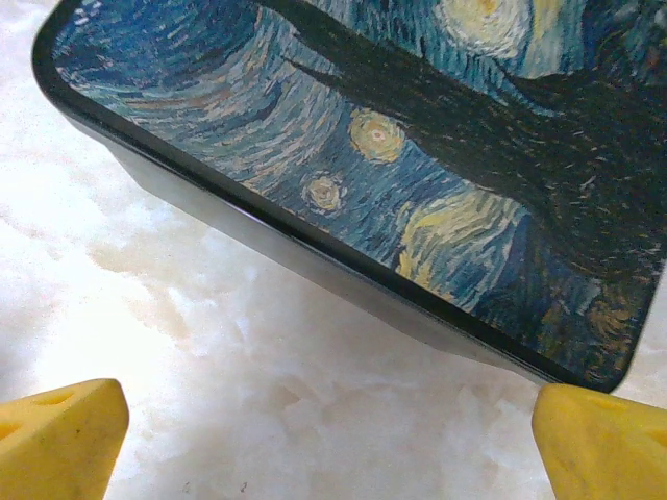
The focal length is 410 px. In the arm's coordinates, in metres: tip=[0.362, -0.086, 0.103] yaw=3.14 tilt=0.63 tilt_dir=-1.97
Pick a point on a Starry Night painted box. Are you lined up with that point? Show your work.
Starry Night painted box: at (462, 151)
Spot straight below the gripper: (273, 354)
Gap right in the picture ≈ 0.040 m
Gap up in the picture ≈ 0.066 m
Picture right, in the arm's axes = (cos(yaw), sin(yaw)) = (cos(3.14), sin(3.14)) = (-1.000, 0.002)
Picture up, in the arm's axes = (-sin(yaw), cos(yaw)) = (-0.002, -1.000)
Move = gap right * picture right + gap up * picture up = 0.040 * (-1.000, 0.002) + 0.066 * (-0.002, -1.000) = (-0.040, -0.066) m
New position = tip + move = (0.362, -0.086) + (-0.040, -0.066) = (0.322, -0.152) m
Distance to move = sqrt((-0.040)^2 + (-0.066)^2) = 0.077 m
Lined up (within 0.02 m)? 0.077 >= 0.02, so no
